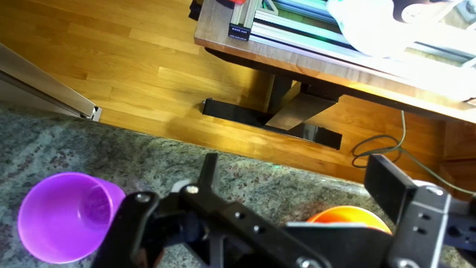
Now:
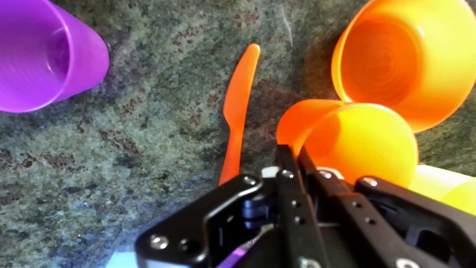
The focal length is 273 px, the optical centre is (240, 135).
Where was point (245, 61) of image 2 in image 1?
hidden
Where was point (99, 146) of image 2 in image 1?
out of view
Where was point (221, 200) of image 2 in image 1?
on the gripper
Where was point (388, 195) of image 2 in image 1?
on the gripper
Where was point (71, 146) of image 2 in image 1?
out of view
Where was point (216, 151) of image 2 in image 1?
out of view
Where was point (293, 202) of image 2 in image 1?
on the gripper
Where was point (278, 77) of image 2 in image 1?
hidden
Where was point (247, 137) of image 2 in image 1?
out of view
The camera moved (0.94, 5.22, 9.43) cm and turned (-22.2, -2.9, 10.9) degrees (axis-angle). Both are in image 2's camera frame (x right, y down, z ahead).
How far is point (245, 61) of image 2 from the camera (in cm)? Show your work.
Same point in image 1: hidden, so can't triangulate
Estimated depth: about 25.5 cm
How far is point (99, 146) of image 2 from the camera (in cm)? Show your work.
Same point in image 1: out of view, so can't triangulate
Estimated depth: about 26.5 cm
